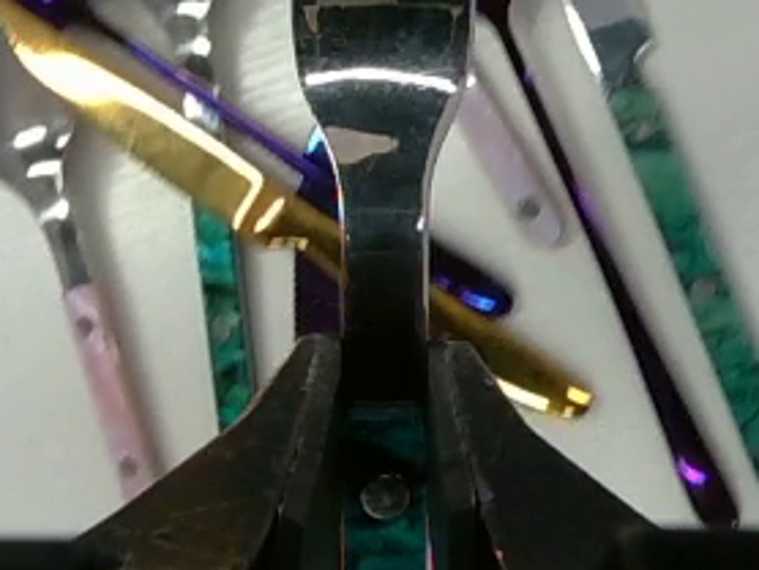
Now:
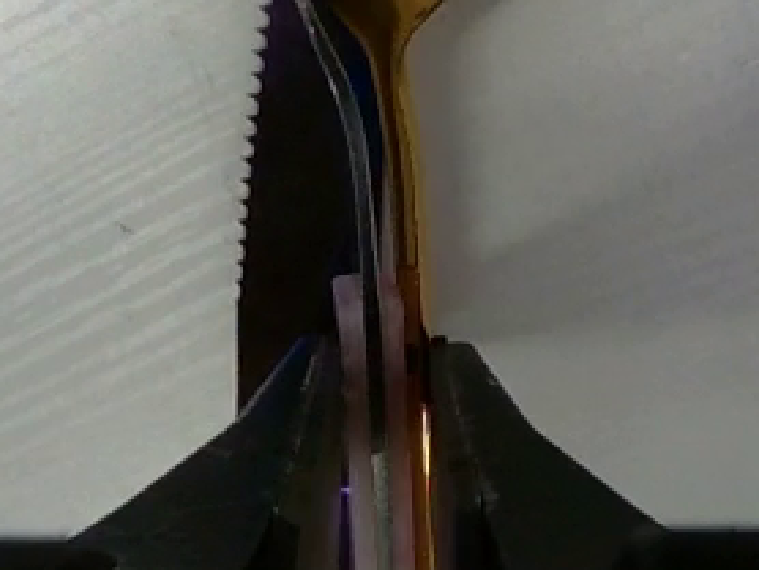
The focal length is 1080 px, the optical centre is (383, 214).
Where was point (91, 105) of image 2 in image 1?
out of view
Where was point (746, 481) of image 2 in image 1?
out of view
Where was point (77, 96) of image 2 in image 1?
out of view
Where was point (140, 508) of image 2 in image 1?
on the gripper
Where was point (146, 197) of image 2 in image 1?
out of view
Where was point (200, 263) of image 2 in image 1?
out of view
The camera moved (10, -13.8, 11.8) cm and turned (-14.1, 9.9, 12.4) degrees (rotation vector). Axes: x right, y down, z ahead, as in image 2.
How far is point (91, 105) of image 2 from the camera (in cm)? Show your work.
Match in image 1: out of view, so can't triangulate
Depth ≈ 14.9 cm
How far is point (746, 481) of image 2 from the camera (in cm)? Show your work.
Match in image 1: out of view, so can't triangulate
Depth ≈ 15.8 cm
